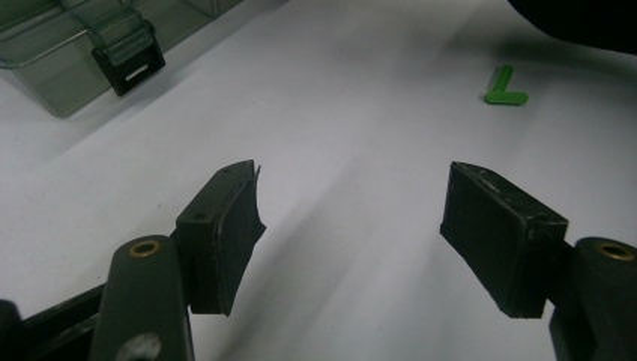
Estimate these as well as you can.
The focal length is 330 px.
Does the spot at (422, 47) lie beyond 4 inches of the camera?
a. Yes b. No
a
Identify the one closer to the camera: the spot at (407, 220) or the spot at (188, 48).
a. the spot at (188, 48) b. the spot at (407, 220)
b
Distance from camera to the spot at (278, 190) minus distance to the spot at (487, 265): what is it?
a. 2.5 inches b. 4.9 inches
a
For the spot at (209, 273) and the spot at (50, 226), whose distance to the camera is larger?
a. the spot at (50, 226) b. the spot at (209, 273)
a
